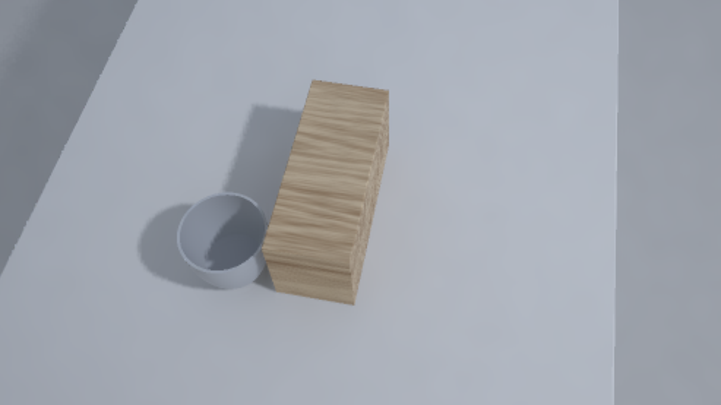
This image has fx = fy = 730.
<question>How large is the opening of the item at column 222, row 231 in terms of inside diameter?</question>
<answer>~6.6 cm</answer>
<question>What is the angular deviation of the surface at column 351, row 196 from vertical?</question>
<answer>~90 deg</answer>
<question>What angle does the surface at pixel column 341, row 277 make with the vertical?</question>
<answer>~0 deg</answer>
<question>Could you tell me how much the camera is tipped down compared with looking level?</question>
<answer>~61 deg</answer>
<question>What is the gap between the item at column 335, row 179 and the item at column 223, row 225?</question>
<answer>~0.5 cm</answer>
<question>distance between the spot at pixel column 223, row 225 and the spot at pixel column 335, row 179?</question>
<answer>~12.0 cm</answer>
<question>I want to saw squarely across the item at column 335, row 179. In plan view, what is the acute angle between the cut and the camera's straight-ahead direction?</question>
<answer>~79 deg</answer>
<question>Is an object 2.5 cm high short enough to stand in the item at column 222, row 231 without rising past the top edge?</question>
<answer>yes</answer>
